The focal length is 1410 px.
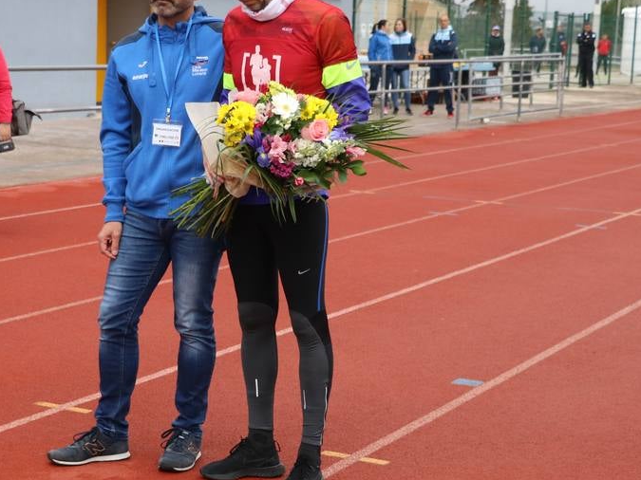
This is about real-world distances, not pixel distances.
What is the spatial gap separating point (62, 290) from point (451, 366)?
2903mm

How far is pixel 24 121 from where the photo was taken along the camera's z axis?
36.9 ft

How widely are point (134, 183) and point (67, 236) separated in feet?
20.2

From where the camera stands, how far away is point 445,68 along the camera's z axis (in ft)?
92.8

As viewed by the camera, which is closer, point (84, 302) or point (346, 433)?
point (346, 433)

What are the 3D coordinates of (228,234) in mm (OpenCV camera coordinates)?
(-341, -20, 5215)

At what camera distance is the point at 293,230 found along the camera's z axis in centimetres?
506

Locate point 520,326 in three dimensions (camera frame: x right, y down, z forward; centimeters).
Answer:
(119, 52, 851)

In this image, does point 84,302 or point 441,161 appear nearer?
point 84,302

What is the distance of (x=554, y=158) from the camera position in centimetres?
1949

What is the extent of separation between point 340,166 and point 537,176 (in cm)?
1243

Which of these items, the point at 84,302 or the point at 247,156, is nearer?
the point at 247,156

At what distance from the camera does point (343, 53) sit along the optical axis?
5004mm

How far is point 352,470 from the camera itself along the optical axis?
5647mm

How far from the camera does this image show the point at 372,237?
11.9m

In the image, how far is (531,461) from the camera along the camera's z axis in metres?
5.86

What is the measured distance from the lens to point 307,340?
519 cm

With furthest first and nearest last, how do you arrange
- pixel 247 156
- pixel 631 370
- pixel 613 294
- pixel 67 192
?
pixel 67 192 → pixel 613 294 → pixel 631 370 → pixel 247 156

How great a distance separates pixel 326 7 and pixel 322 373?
1326 millimetres

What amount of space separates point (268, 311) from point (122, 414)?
2.64 ft

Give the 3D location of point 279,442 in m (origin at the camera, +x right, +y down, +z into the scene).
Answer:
(-0.17, 0.86, 5.98)

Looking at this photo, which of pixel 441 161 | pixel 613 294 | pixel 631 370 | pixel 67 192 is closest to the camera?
pixel 631 370

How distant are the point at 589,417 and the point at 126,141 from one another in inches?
101
